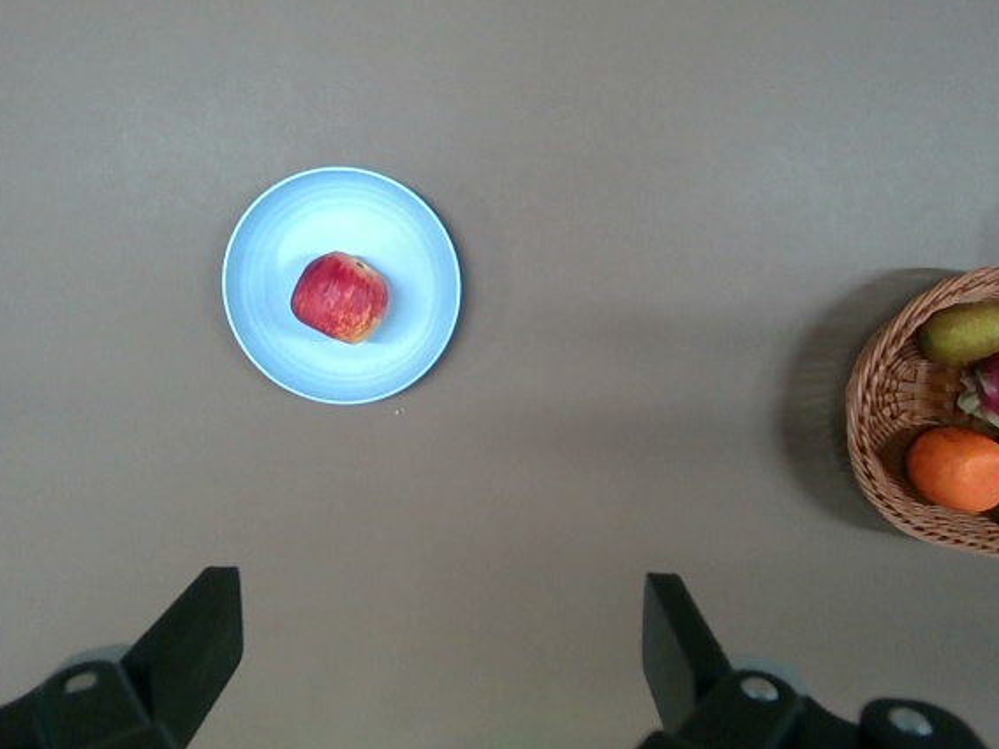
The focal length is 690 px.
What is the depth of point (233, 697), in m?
0.663
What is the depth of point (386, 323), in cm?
59.3
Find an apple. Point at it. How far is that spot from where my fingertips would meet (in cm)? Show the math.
Where the fingertips would meet: at (443, 613), depth ≈ 16.4 cm
Apple: at (337, 302), depth ≈ 52.4 cm
Ahead = object depth - fingertip depth = 52.4 - 16.4 = 36.0 cm
Right of the fingertips ≈ -10.4 cm
Down from the fingertips ≈ -10.3 cm
Total distance = √(ahead² + right² + down²) = √(36.0² + (-10.4)² + (-10.3)²) = 38.9 cm
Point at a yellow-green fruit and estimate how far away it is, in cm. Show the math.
Location: (964, 333)
Edge pixels: (968, 304), (968, 362)
Apparent size = 362 - 304 = 58 px
Real size ≈ 4.7 cm
Depth = focal length · real size / apparent size = 690 · 4.7 / 58 = 55.9 cm
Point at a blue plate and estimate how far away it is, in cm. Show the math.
Location: (353, 210)
Edge pixels: (222, 285), (460, 285)
Apparent size = 460 - 222 = 238 px
Real size ≈ 20.0 cm
Depth = focal length · real size / apparent size = 690 · 20.0 / 238 = 58.0 cm
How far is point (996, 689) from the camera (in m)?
0.679
